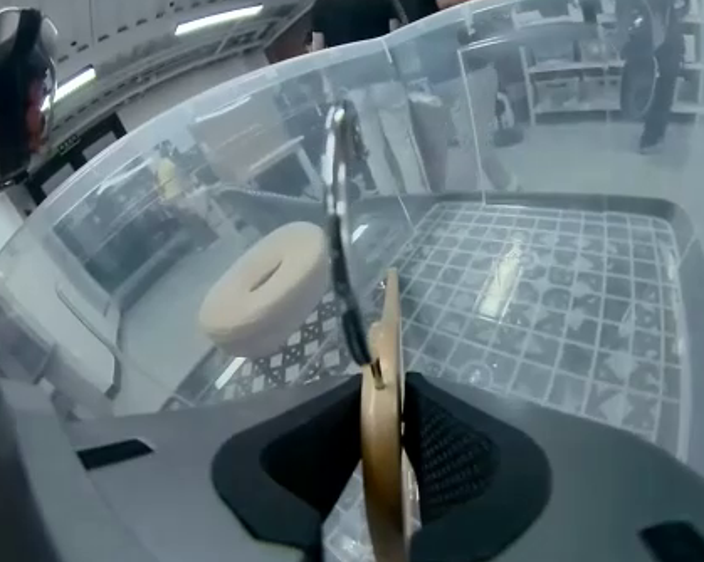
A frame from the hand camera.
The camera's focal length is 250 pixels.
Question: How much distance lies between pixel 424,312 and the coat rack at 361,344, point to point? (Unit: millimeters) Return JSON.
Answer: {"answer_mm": null}

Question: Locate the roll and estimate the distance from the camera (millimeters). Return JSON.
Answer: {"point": [267, 286], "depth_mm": 342}

